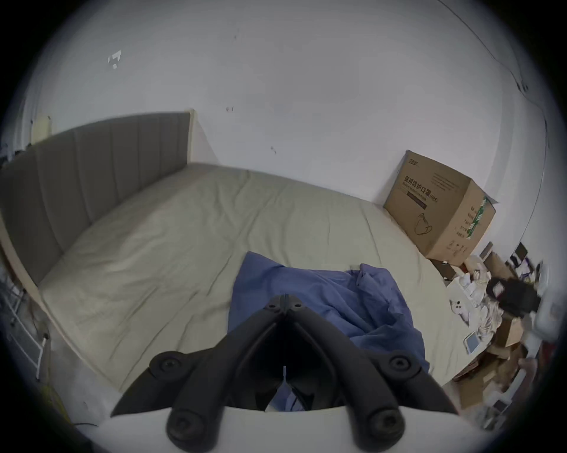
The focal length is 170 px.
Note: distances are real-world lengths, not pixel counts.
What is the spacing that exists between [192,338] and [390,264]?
686 mm

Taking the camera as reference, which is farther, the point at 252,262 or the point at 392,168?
the point at 392,168

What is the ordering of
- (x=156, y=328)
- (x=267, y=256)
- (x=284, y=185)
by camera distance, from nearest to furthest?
1. (x=156, y=328)
2. (x=267, y=256)
3. (x=284, y=185)

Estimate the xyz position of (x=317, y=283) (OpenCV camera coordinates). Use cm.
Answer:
(8.3, 13.9, 39.3)

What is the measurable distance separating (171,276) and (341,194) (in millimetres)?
1124

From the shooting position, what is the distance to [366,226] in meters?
0.807

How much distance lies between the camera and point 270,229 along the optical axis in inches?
23.31

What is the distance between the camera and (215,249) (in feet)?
1.475

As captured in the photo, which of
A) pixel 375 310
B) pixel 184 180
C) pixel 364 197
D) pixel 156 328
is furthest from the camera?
pixel 364 197

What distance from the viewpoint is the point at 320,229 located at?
0.667 meters

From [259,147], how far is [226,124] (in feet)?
0.902

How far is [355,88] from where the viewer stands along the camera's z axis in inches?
30.03

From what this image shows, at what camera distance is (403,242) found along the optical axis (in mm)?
773

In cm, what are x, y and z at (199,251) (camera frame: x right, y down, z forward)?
(-23.3, 6.6, 42.7)

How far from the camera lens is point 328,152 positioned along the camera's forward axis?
101.9 cm

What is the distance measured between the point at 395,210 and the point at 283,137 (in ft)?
3.074

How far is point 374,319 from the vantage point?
32.4 cm

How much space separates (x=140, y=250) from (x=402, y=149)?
154.0cm

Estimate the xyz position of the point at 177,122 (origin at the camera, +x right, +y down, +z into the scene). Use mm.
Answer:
(-614, -608, 724)

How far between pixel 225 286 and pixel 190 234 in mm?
222

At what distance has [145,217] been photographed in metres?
0.478

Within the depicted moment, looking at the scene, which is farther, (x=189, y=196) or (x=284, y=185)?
(x=284, y=185)
